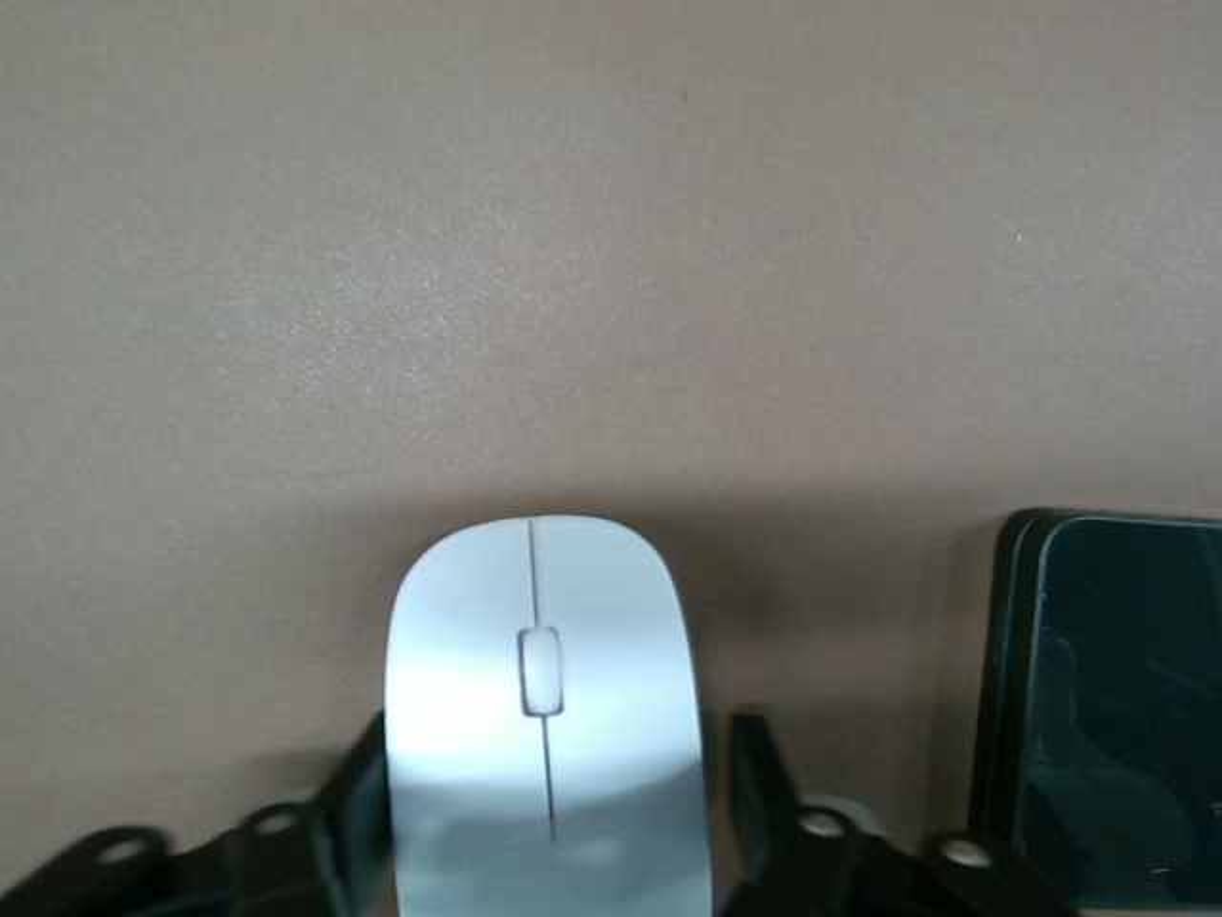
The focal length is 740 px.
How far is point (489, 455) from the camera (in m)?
0.150
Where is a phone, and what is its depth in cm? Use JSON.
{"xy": [1096, 774], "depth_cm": 15.2}
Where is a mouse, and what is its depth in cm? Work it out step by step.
Position in the image: (545, 759)
Endpoints: (387, 731), (697, 711)
Apparent span = sqrt((697 - 387)^2 + (731 - 711)^2) = 311 px
Actual span: about 5.3 cm
Depth = focal length * actual span / apparent span = 740 * 5.3 / 311 = 12.6 cm
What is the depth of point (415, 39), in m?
0.144
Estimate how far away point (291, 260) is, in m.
0.144
